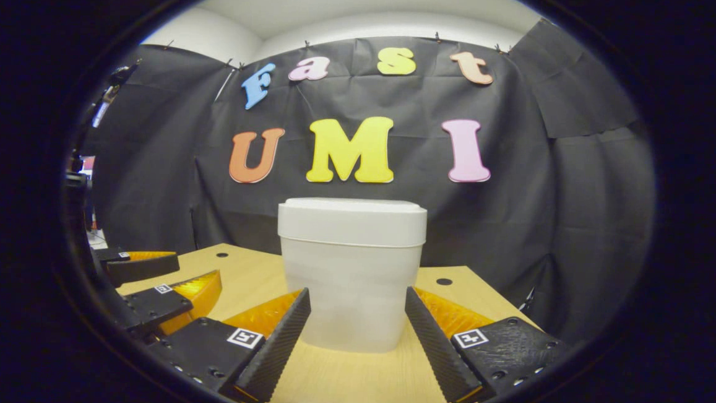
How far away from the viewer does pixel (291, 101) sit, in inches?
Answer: 31.3 inches.
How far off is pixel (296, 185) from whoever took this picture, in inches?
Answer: 30.4 inches.
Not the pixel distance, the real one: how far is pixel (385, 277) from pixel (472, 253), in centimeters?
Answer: 60.3 centimeters.
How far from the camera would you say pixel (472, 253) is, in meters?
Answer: 0.649 meters.
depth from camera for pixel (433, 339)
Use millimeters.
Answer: 76 millimeters.
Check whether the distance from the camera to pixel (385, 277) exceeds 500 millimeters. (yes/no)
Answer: No.
